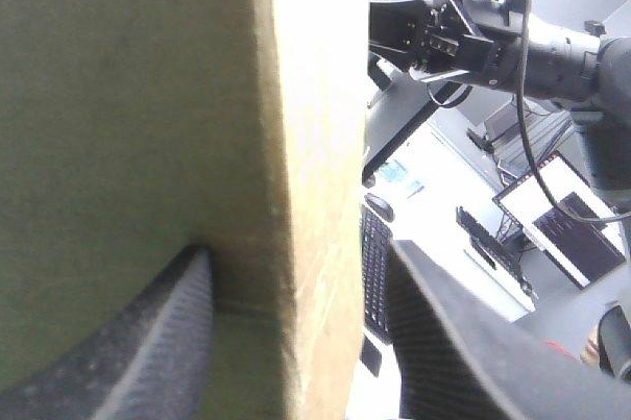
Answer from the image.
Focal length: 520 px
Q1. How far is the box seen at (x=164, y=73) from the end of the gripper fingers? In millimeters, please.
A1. 56 mm from the fingertips.

